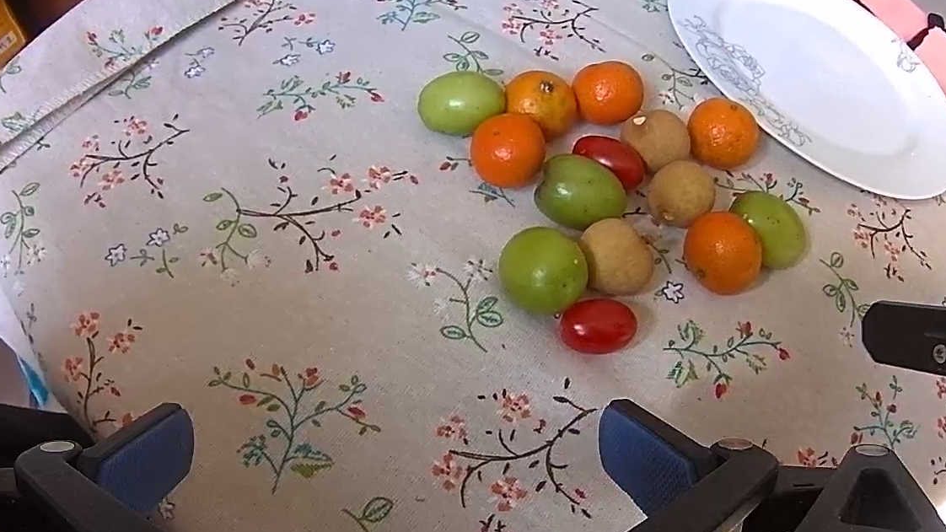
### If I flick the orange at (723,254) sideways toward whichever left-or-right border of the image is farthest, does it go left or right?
left

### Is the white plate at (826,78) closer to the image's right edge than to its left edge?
yes

